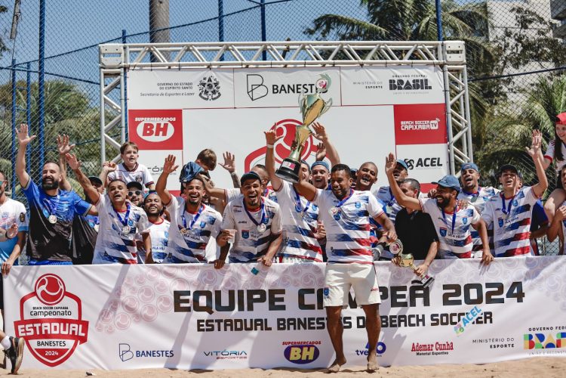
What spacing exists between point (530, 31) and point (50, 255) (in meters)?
22.9

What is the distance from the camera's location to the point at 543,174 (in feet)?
22.2

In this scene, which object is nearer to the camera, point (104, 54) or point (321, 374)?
point (321, 374)

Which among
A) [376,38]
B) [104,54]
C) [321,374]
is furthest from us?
[376,38]

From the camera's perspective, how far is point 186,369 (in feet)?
21.2

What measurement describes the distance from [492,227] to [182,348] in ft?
11.4

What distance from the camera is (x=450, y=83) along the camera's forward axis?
11492 millimetres

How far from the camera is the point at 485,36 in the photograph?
82.5 ft

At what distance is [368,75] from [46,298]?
6586mm

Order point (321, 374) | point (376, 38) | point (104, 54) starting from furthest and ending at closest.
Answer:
point (376, 38)
point (104, 54)
point (321, 374)

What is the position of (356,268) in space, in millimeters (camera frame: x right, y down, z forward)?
(685, 735, 6289)

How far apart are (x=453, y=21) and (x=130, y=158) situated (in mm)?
17682

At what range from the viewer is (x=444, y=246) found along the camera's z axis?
6.84 meters

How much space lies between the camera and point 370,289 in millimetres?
6309

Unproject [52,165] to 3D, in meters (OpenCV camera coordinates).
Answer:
(-2.35, -0.23, 6.88)

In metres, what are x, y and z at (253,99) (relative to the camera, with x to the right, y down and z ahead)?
(-0.47, -1.45, 10.94)

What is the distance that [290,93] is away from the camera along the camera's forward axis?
11016 mm

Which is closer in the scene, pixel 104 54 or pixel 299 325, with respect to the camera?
pixel 299 325

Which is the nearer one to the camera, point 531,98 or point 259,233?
point 259,233

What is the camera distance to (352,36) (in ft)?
57.7

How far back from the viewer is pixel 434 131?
11102mm

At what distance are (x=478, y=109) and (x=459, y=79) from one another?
33.5 ft

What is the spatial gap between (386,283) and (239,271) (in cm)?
145
